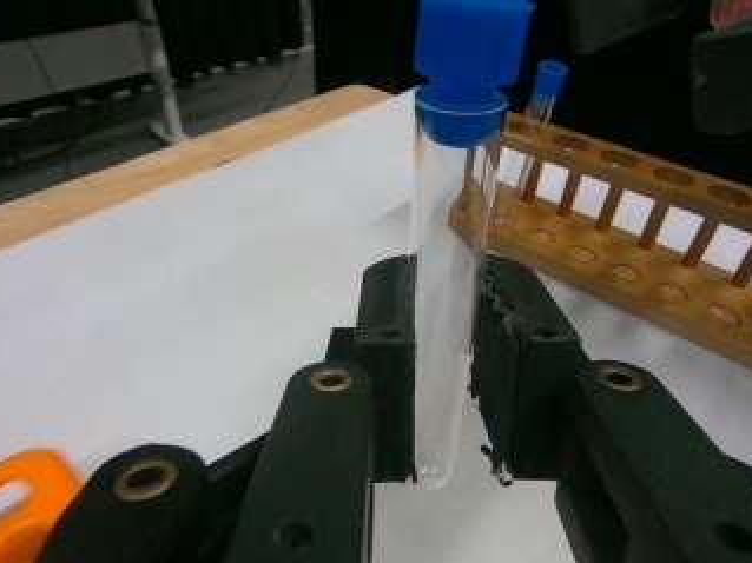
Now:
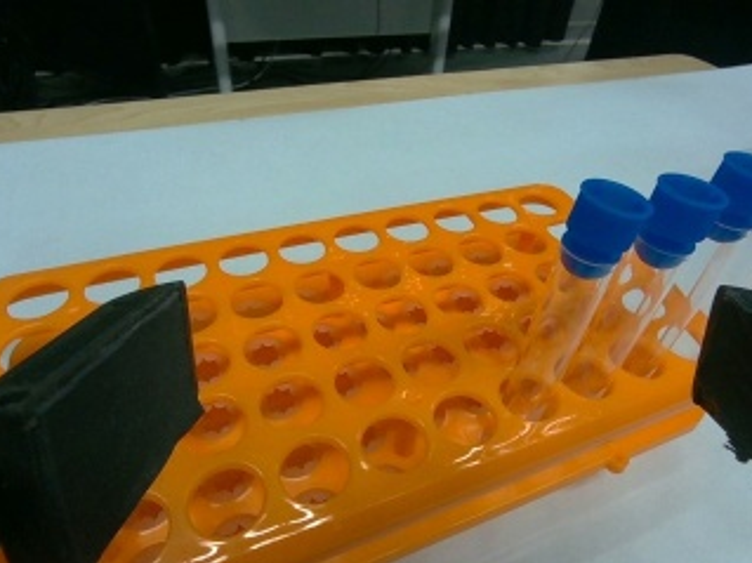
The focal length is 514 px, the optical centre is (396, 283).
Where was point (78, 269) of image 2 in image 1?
out of view
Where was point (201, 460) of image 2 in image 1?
out of view
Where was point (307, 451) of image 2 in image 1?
out of view
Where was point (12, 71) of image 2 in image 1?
out of view
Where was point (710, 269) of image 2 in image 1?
out of view
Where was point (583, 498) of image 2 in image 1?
out of view
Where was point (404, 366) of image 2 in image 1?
out of view
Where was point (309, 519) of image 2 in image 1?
out of view
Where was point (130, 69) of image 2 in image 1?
out of view
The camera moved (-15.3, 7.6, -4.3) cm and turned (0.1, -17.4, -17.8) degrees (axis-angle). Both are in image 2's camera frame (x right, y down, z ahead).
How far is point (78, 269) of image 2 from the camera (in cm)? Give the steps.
Match in image 1: out of view, so can't triangulate
Depth by eye ≈ 18.1 cm
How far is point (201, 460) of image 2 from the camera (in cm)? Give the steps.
Match in image 1: out of view, so can't triangulate
Depth by eye ≈ 13.5 cm
